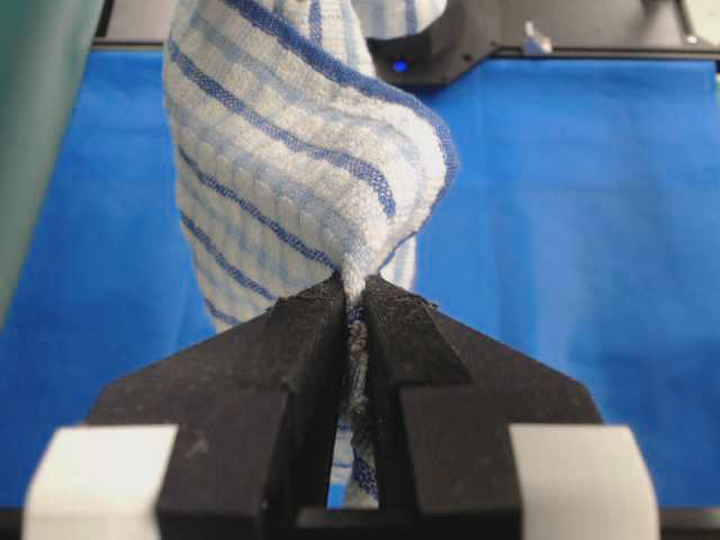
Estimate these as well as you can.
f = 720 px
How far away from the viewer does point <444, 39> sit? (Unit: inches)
I'd say 29.6 in.

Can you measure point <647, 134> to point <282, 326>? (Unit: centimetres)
Straight line: 69.7 cm.

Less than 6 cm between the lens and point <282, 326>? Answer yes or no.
No.

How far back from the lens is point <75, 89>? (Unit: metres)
Estimated at 0.753 m.

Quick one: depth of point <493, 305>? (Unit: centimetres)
61.9 cm or so.

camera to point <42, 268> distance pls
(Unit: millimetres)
It's about 650 mm away.

